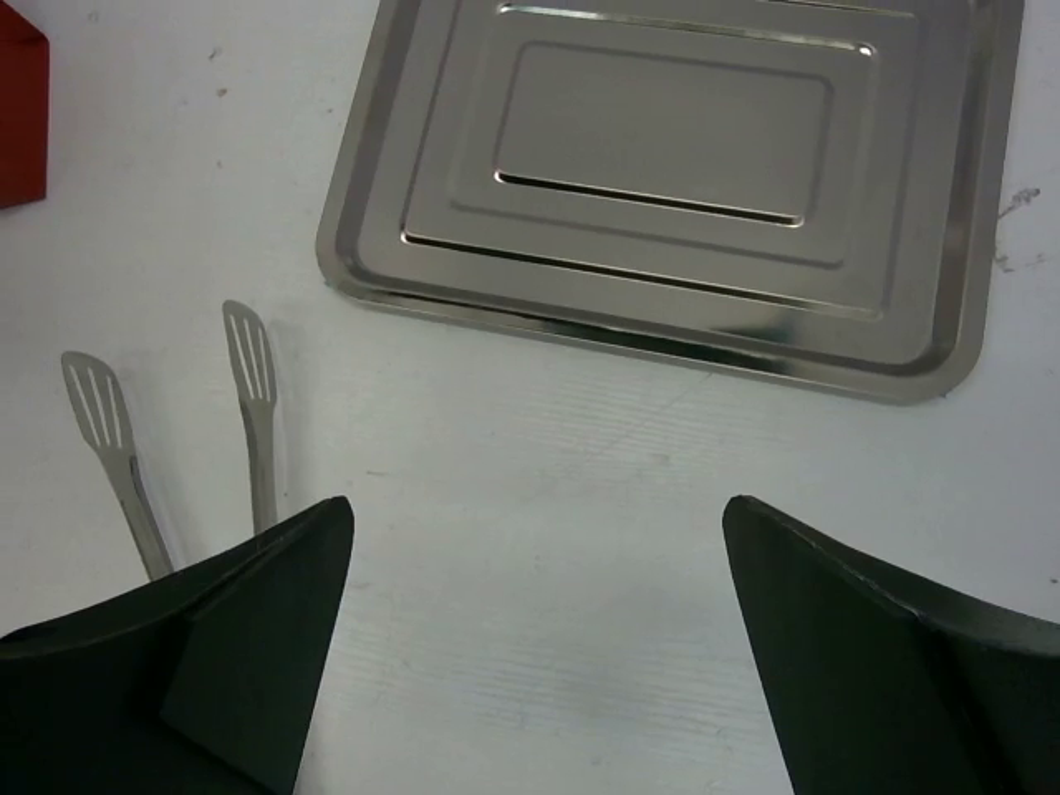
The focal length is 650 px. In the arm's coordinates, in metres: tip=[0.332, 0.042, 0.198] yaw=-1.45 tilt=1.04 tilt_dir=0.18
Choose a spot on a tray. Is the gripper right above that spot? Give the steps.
Tray: at (749, 186)
Spot straight below the gripper: (582, 500)
Offset right in the image ≈ 0.091 m
Offset up in the image ≈ 0.164 m
Image right, in the arm's axes = (cos(yaw), sin(yaw)) = (cos(-1.45), sin(-1.45)) = (0.121, -0.993)
Image up, in the arm's axes = (-sin(yaw), cos(yaw)) = (0.993, 0.121)
Move = offset right · image right + offset up · image up = 0.091 · (0.121, -0.993) + 0.164 · (0.993, 0.121) = (0.174, -0.071) m
Target = tip + move = (0.332, 0.042) + (0.174, -0.071) = (0.506, -0.029) m
Length of the move = √(0.174² + (-0.071)²) = 0.188 m
Lined up (within 0.02 m)? 0.188 ≥ 0.02, so no
